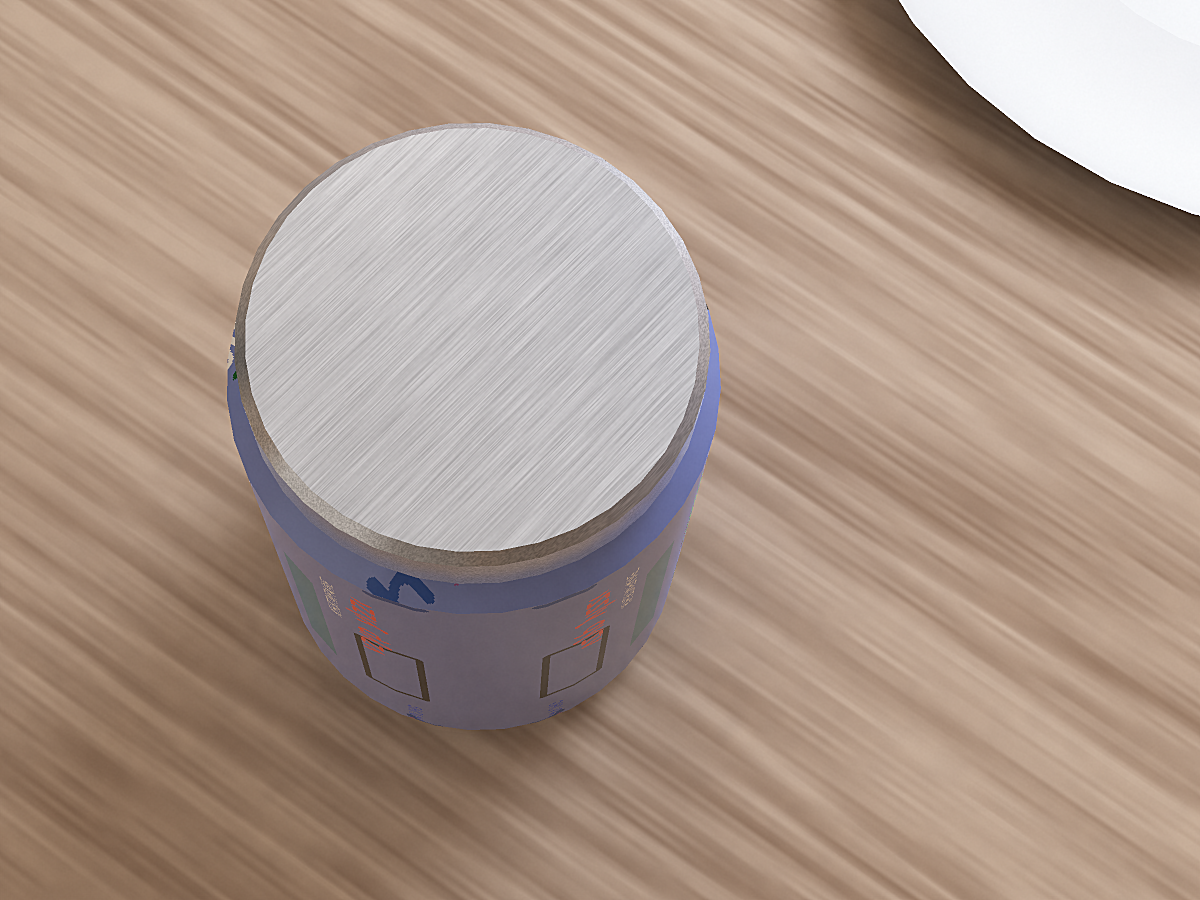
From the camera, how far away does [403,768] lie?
0.467 m

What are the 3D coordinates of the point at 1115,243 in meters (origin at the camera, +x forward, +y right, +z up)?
(0.513, 0.124, 0.049)

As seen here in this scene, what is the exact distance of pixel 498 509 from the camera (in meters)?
0.349

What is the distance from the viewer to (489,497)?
349 millimetres

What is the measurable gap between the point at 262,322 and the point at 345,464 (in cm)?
2.9

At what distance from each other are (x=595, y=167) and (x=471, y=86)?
158 millimetres

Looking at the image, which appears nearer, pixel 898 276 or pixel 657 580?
pixel 657 580

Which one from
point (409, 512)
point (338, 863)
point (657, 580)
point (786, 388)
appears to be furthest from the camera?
point (786, 388)

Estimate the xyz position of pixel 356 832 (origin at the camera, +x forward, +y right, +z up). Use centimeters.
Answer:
(46.2, -5.3, -8.3)

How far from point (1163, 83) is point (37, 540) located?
0.937 feet

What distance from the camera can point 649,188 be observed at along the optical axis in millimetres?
512

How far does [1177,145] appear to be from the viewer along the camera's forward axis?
1.667ft

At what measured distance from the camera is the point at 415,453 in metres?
0.351

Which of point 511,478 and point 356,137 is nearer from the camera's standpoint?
point 511,478

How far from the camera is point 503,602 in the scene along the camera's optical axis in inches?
14.29

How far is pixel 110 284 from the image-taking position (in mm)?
499

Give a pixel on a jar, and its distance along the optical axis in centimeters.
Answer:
[475, 417], 35.3 centimeters

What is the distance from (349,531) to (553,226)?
2.49 inches
